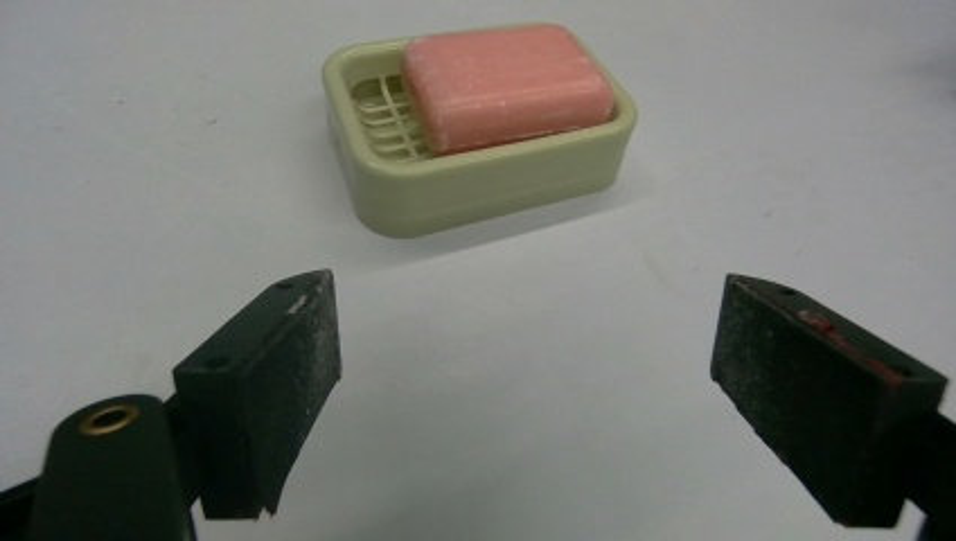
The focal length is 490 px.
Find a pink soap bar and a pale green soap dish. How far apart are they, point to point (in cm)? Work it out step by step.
Pink soap bar: pixel (506, 84), depth: about 18.7 cm
Pale green soap dish: pixel (422, 194), depth: about 18.1 cm
Difference across the image: about 5.3 cm
Depth difference = 18.7 - 18.1 = 0.6 cm
Total distance = sqrt(difference across the image^2 + depth difference^2) = sqrt(5.3^2 + 0.6^2) = 5.3 cm
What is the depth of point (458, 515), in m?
0.142
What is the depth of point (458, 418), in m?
0.158
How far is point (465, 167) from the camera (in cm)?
17.9
